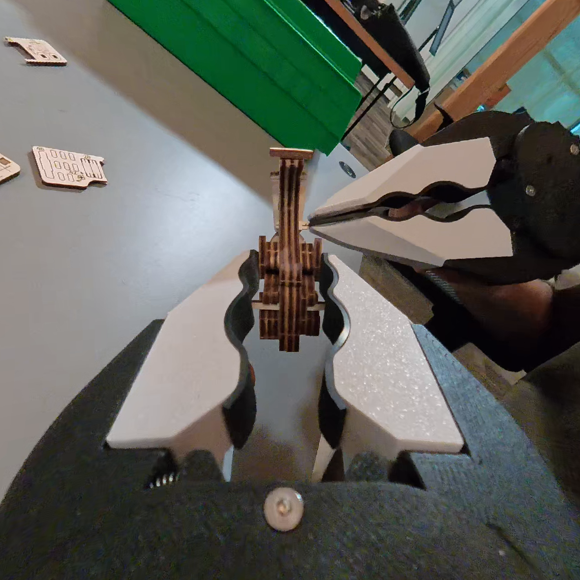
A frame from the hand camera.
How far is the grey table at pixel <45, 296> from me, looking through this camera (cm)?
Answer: ~15.0 cm
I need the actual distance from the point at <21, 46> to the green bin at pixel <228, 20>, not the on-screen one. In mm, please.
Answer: ~187 mm
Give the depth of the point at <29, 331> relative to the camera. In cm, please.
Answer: ~13.9 cm
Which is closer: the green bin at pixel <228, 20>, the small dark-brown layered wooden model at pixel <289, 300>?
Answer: The small dark-brown layered wooden model
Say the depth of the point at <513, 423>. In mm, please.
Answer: ~68 mm
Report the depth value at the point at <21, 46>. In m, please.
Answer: ~0.222 m
